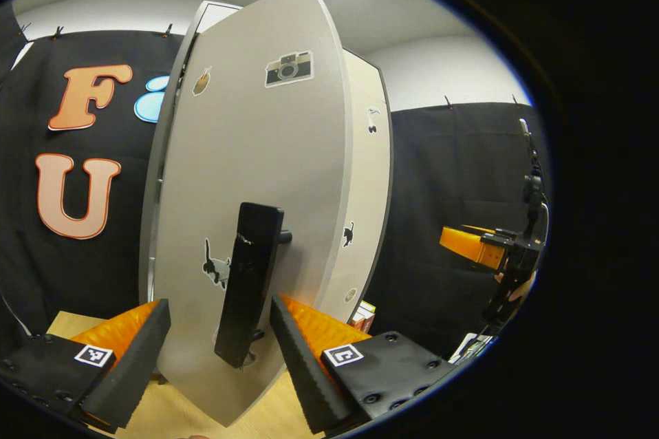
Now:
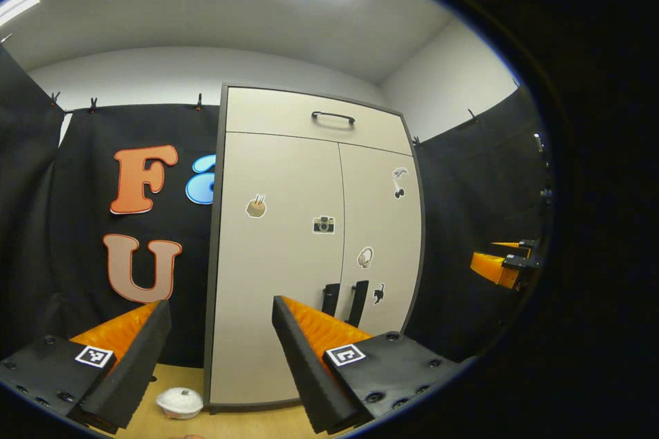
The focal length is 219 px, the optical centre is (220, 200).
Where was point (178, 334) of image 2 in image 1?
[110, 271]
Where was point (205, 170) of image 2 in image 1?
[158, 89]
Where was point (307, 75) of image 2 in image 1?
hidden
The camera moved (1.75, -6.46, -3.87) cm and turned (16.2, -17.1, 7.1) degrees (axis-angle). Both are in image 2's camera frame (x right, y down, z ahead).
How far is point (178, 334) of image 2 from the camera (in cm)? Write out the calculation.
Match in image 1: (110, 271)
Lens distortion: too large to triangulate
Depth by eye ≈ 66.0 cm
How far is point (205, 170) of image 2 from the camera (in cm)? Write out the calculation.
Match in image 1: (158, 89)
Lens distortion: too large to triangulate
Depth by eye ≈ 79.4 cm
